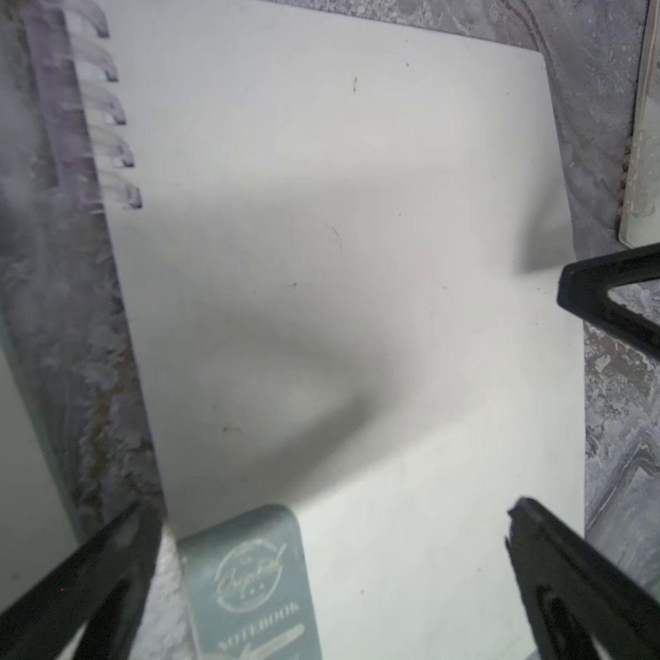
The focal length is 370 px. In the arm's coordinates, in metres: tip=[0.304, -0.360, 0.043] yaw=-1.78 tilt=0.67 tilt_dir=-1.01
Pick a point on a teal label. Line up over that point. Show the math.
Teal label: pixel (241, 560)
Going straight down, the gripper lands at: (293, 474)
Offset right in the picture ≈ -0.017 m
Offset up in the picture ≈ -0.022 m
Picture right, in the arm's axes = (cos(yaw), sin(yaw)) = (cos(-1.78), sin(-1.78)) = (-0.208, -0.978)
Picture up, in the arm's axes = (-sin(yaw), cos(yaw)) = (0.978, -0.208)
Move = offset right · picture right + offset up · picture up = -0.017 · (-0.208, -0.978) + (-0.022) · (0.978, -0.208) = (-0.018, 0.021) m
Goal = tip + move = (0.304, -0.360) + (-0.018, 0.021) = (0.286, -0.339) m
Distance to move = √((-0.018)² + 0.021²) = 0.028 m
Lined up to begin with (within 0.02 m)? 0.028 ≥ 0.02, so no
